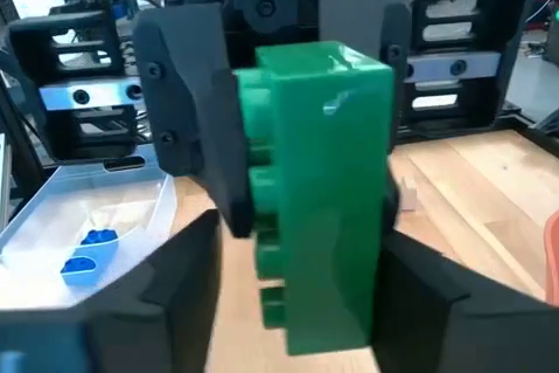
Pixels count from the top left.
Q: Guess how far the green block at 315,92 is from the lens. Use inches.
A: 2.5 in
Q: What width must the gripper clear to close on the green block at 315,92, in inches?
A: 1.0 in
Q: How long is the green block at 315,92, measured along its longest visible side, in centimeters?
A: 6.9 cm
